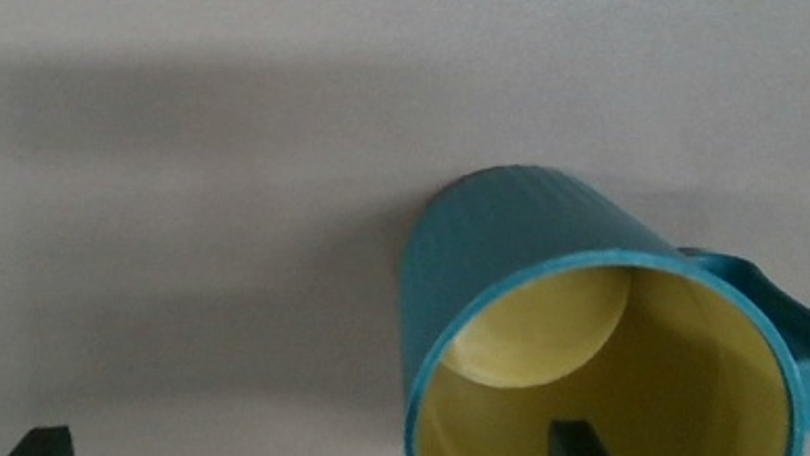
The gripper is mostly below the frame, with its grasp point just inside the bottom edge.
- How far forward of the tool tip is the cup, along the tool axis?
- about 3.2 inches
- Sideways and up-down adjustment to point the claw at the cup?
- 2.7 inches right / 0.0 inches up
